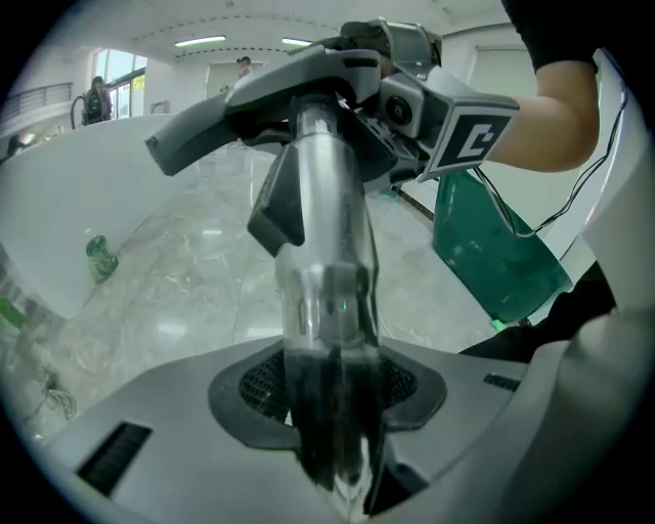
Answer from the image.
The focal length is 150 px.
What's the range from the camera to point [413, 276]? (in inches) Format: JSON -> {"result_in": 29.8}
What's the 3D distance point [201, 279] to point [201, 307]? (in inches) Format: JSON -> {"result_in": 4.4}
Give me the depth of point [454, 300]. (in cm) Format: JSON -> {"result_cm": 69.5}
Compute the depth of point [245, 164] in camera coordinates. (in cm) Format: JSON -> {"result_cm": 162.1}
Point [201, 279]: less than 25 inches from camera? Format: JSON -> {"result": true}
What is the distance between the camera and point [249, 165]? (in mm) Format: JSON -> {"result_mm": 1595}
